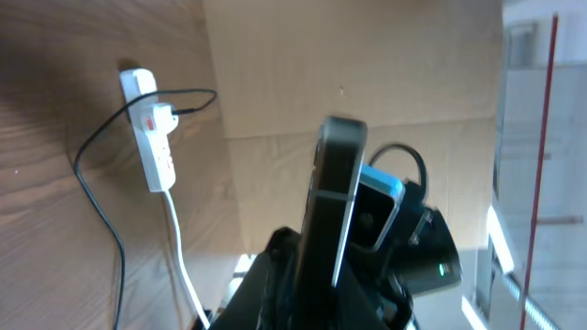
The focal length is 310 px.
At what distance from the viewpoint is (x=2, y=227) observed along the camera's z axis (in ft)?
0.940

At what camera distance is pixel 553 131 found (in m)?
2.837

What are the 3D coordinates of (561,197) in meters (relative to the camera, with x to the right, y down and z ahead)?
(2.646, 0.320, 2.985)

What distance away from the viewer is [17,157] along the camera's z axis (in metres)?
0.306

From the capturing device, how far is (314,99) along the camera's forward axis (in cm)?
87.4

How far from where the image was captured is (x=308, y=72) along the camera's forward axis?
856 mm

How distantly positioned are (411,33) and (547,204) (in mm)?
3246

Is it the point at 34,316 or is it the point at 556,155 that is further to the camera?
the point at 556,155

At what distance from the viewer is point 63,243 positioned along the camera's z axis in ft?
1.150

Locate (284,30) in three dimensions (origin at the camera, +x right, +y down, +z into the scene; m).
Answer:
(-0.025, -0.370, 0.835)

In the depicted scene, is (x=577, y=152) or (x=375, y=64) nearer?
(x=375, y=64)

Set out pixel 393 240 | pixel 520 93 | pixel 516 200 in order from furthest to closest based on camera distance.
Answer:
pixel 516 200
pixel 520 93
pixel 393 240

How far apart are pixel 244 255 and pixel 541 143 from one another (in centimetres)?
317.9

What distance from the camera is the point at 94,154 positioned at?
16.05 inches

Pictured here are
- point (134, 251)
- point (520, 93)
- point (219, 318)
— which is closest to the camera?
point (219, 318)

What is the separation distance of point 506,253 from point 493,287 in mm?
443

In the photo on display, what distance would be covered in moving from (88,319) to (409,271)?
390 mm

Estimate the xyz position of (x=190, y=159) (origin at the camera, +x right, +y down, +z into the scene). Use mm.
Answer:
(-235, -12, 695)

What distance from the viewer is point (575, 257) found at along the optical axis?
3.103m

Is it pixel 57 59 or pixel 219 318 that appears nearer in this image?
pixel 219 318

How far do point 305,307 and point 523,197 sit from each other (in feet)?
12.428

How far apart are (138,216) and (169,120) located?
16.3cm

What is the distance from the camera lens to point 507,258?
3230 millimetres
